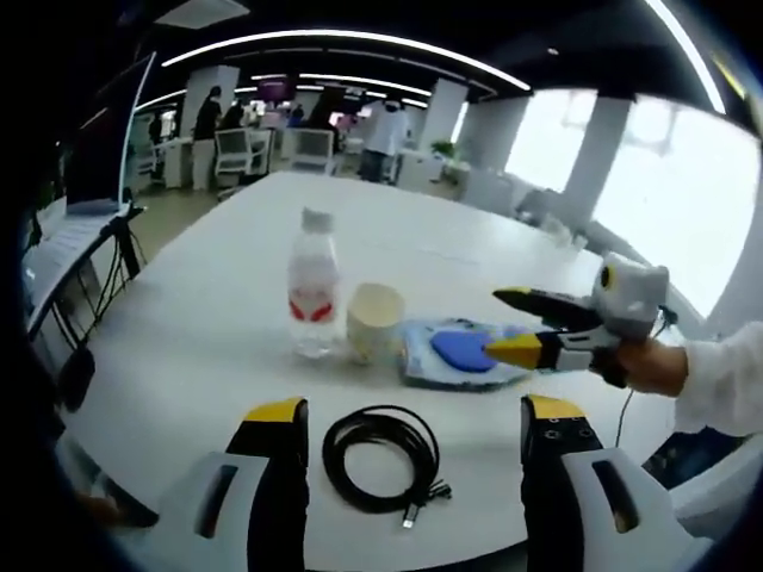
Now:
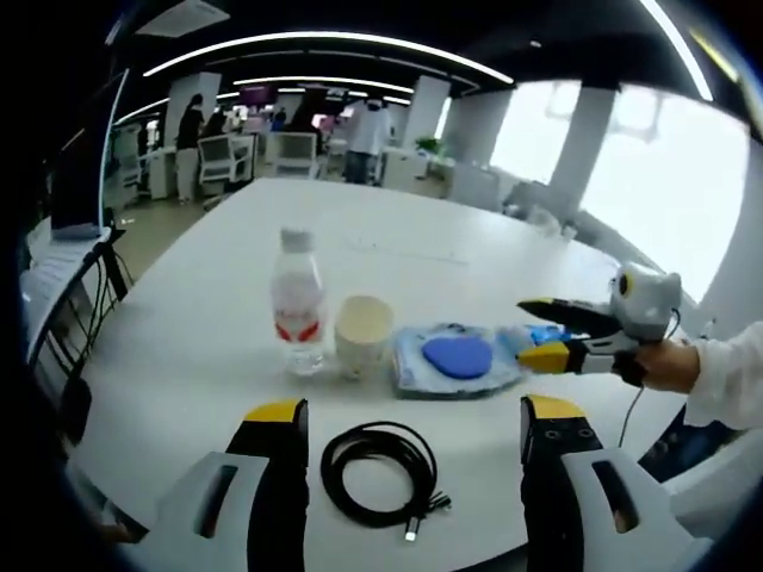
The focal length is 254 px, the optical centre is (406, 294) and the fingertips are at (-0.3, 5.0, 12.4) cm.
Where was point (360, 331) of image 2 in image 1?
[372, 315]
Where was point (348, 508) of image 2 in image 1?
[348, 492]
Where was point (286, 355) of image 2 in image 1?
[296, 337]
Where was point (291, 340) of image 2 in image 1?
[304, 319]
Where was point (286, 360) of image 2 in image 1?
[296, 342]
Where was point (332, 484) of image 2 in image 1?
[333, 466]
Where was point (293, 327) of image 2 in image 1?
[307, 306]
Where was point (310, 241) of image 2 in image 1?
[331, 222]
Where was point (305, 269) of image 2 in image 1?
[324, 250]
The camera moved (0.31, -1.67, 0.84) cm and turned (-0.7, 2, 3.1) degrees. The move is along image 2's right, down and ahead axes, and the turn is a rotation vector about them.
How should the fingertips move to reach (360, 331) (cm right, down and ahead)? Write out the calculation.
Same point in image 1: (372, 315)
Lens distortion: small
Without the rotation = (372, 315) rotated by (0.7, -2, -3.1) degrees = (364, 314)
Shift in y = 314 − 331 = -17 px
Pixels from centre = 314 − 294 = 20 px
Depth = (focal length × move down − pixels from centre × move ahead) ÷ shift = (254 × (-1.67) − 20 × 0.84) ÷ (-17) = (-424.18 − 16.8) ÷ (-17) = -440.98 ÷ (-17) = 25.9 cm
Right of the camera = (x − centre x) × depth ÷ focal length = (360 − 406) × 25.9 ÷ 254 = -4.7 cm
Down from the camera = (y − centre y) × depth ÷ focal length = (331 − 294) × 25.9 ÷ 254 = 3.8 cm
Offset = (right, down, depth) − fingertips = (-4.7, 3.8, 25.9) − (-0.3, 5.0, 12.4) = (-4.4, -1.2, 13.5) cm
Between the fingers? no
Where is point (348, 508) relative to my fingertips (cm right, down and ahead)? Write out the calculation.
Same point in image 1: (348, 492)
Lens distortion: too large to triangulate
Estimated depth ≈ 16.1 cm
Right of the camera ≈ -5.1 cm
Down from the camera ≈ 19.0 cm
Offset = (right, down, depth) − fingertips = (-5.1, 19.0, 16.1) − (-0.3, 5.0, 12.4) = (-4.8, 14.0, 3.7) cm
Between the fingers? no
